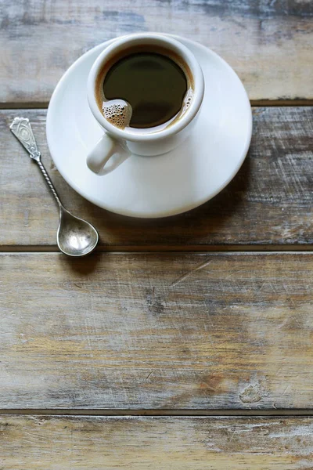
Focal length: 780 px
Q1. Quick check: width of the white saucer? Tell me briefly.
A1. Roughly 0.118 metres.

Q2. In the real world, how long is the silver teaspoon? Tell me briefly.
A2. 0.093 metres or so.

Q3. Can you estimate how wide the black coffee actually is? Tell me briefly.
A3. Best guess: 0.053 metres.

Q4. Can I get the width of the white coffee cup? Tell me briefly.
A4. Roughly 0.062 metres.

